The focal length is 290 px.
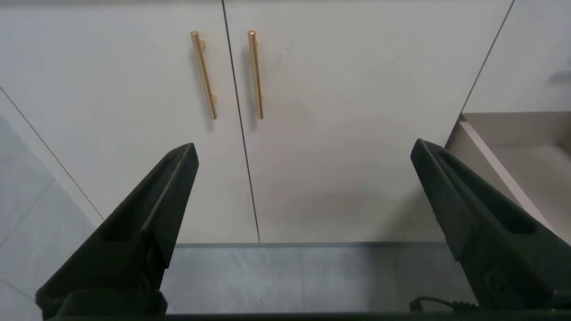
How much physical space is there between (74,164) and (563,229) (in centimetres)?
95.4

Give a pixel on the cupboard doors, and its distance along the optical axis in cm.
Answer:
(242, 133), 52.7 cm

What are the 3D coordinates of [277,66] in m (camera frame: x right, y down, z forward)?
(-0.007, -0.146, 0.436)

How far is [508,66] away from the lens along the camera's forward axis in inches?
17.40

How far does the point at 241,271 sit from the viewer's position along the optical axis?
2.703 ft

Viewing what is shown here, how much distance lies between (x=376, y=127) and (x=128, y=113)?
0.435 metres

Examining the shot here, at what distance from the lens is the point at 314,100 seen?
480 millimetres

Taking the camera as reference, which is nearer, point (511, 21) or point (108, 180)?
point (511, 21)

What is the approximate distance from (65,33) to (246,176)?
14.57 inches

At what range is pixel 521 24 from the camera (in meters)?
0.399

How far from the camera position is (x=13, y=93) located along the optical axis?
1.541 feet

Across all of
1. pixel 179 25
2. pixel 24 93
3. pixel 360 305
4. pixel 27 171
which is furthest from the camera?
pixel 360 305

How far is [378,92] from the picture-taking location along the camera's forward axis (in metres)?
0.471

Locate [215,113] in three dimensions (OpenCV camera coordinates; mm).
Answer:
(-111, -82, 477)

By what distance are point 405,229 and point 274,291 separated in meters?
0.390

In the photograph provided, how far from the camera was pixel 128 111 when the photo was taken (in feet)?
1.611

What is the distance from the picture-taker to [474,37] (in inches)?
16.08

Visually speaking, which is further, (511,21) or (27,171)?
(27,171)
